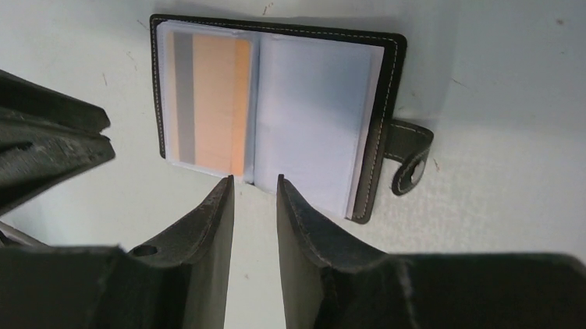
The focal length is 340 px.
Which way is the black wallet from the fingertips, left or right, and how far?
1.1 centimetres to the right.
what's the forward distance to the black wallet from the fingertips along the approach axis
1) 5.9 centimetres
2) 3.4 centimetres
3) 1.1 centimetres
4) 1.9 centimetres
1
